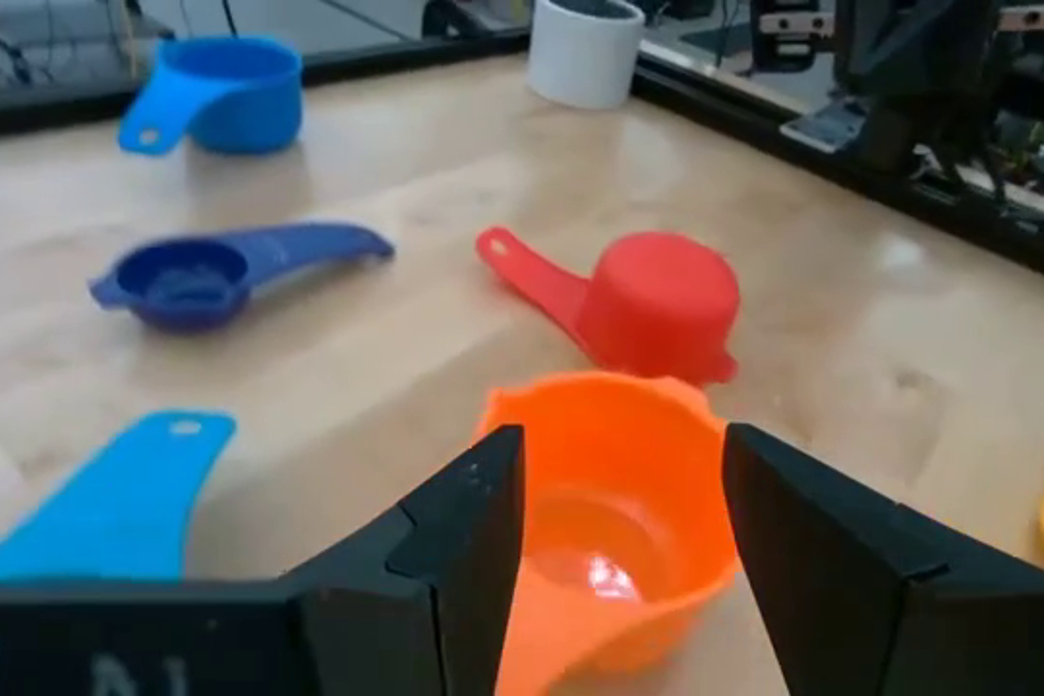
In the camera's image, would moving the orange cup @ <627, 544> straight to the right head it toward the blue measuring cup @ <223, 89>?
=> no
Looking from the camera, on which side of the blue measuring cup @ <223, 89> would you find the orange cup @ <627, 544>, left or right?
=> right
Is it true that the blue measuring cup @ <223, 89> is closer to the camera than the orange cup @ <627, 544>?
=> no
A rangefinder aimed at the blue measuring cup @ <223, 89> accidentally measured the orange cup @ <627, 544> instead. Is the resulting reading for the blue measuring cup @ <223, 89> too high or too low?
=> too low
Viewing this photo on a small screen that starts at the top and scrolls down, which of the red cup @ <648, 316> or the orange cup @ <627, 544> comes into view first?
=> the red cup
